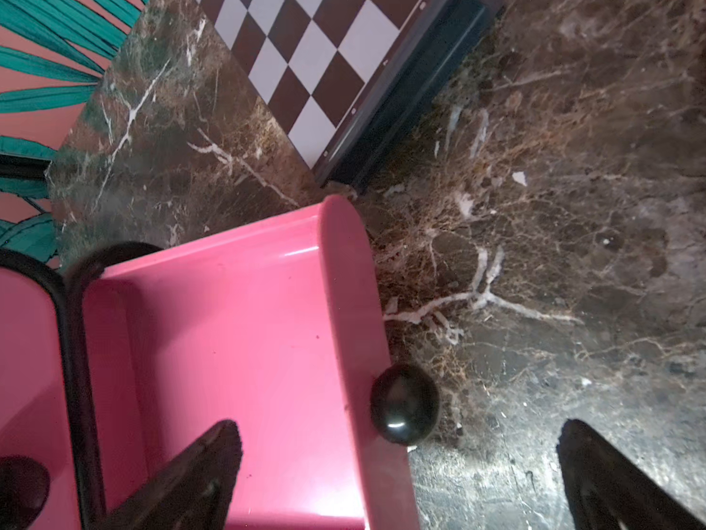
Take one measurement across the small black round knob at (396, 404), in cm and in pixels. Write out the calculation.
True size ≈ 2.9 cm
Edges: (371, 404), (439, 404)
Size in pixels = 439 - 371 = 68 px
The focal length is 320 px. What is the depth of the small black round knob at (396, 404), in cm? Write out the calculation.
Distance from the camera = focal length · true size / size in pixels = 320 · 2.9 / 68 = 13.6 cm
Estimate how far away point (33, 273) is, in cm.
14.9
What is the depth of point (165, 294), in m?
0.193
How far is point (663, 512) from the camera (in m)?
0.061
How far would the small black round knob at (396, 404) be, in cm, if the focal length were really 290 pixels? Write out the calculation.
Distance from the camera = focal length · true size / size in pixels = 290 · 2.9 / 68 = 12.4 cm
